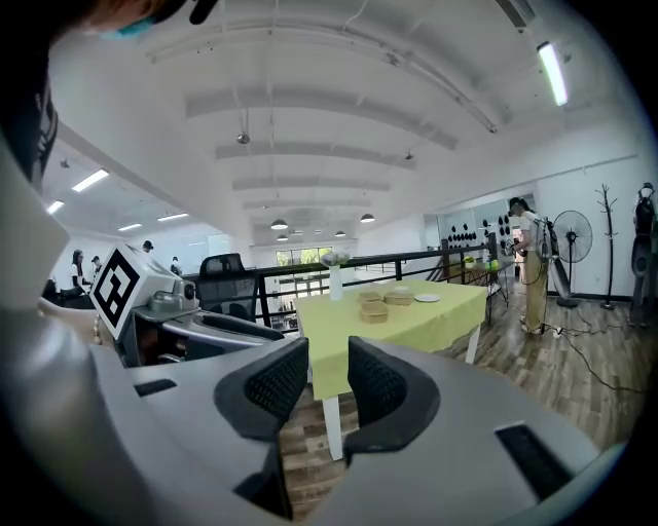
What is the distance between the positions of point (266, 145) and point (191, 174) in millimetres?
1703

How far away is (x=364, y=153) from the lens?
356.4cm

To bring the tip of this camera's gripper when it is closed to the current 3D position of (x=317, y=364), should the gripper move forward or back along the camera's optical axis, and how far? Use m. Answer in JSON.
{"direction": "forward", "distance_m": 0.299}

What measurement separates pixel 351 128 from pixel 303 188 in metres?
2.390

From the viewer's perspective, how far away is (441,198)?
3.642 m

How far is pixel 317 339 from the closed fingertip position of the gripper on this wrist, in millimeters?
482

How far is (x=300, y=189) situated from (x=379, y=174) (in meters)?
2.556

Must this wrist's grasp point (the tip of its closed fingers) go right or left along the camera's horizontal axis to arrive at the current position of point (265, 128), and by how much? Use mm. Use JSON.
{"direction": "left", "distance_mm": 1208}

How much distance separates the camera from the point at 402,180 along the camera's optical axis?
466.8 cm

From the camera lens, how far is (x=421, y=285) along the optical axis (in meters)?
1.170

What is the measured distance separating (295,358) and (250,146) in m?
4.108

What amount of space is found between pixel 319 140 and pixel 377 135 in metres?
1.323

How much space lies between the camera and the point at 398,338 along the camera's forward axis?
0.501 meters

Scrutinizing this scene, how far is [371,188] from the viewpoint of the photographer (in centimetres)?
493.3

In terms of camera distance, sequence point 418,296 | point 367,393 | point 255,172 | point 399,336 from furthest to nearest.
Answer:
point 255,172
point 418,296
point 399,336
point 367,393

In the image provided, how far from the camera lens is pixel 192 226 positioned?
4.155 metres

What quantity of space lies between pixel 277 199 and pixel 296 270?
459.4cm

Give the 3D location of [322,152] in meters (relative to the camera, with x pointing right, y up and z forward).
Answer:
(-0.120, 2.596, 3.341)

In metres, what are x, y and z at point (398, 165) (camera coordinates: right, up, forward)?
(2.076, 2.727, 3.904)

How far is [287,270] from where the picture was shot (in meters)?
1.297

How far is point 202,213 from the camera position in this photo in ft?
9.192

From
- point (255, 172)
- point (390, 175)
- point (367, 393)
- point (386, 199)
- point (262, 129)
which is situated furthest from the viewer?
point (386, 199)

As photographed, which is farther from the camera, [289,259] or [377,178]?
[289,259]

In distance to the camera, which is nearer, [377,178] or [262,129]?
[262,129]

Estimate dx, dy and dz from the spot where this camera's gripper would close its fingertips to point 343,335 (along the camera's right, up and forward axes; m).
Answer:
(0.068, -0.229, 0.430)

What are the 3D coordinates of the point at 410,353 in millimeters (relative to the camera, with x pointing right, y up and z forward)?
(45, -51, 70)

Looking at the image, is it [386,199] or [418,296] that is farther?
[386,199]
